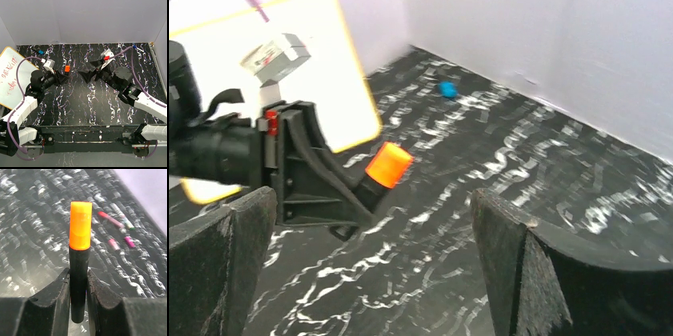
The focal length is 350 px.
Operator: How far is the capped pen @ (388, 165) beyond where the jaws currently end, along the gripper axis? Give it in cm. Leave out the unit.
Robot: 9.9
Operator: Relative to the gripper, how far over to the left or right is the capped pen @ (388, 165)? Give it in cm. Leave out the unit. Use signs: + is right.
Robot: 0.8
